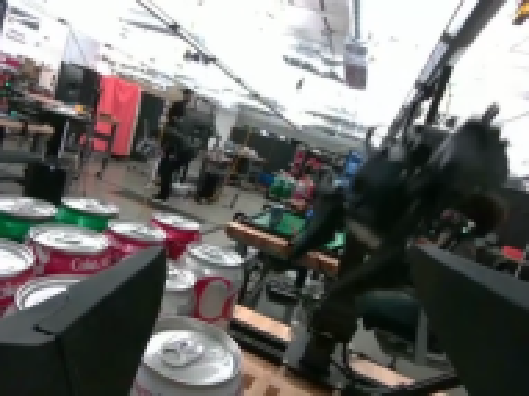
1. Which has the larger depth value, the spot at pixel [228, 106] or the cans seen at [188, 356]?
I think the spot at pixel [228, 106].
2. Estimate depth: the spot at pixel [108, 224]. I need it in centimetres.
32cm.
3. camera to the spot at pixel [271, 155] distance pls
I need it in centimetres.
The spot at pixel [271, 155] sits about 564cm away.
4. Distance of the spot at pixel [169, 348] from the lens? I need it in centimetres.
17cm.
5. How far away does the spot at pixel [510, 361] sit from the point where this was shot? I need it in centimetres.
Close to 7cm.
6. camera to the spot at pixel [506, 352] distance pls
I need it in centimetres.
Maybe 7cm.
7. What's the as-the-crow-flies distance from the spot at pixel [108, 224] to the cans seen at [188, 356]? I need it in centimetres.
That's roughly 19cm.
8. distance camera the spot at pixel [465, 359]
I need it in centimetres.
The spot at pixel [465, 359] sits about 8cm away.
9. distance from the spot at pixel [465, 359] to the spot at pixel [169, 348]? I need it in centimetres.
13cm or so.
